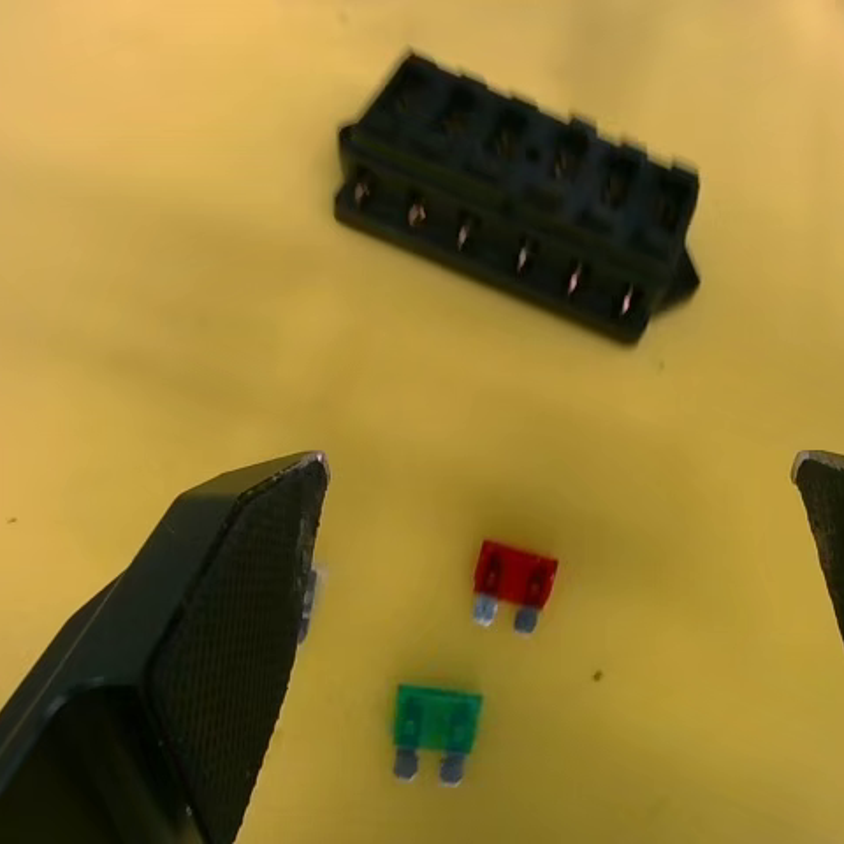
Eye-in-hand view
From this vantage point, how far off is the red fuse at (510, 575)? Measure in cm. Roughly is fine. 15cm
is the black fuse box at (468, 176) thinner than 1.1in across no
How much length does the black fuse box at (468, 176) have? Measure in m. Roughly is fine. 0.10m
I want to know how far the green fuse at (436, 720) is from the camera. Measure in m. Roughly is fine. 0.14m
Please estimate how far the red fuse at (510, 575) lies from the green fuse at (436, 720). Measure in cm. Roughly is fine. 3cm
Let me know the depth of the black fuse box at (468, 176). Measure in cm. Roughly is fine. 17cm
